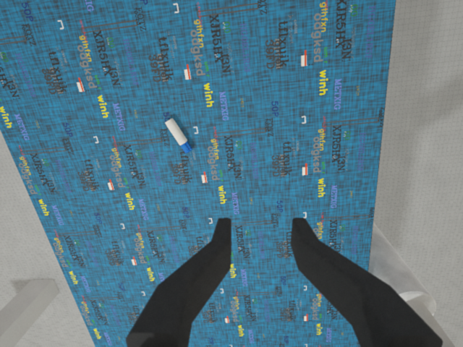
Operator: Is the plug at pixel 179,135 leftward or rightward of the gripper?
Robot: Left
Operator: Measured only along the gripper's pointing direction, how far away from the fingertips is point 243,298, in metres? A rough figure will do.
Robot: About 0.27 m
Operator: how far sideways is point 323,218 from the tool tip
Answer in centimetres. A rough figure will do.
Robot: Right: 13 cm
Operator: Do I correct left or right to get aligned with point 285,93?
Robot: Right
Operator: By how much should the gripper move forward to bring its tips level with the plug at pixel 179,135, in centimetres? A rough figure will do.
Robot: About 26 cm
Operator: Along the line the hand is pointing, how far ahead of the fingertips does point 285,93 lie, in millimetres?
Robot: About 266 mm
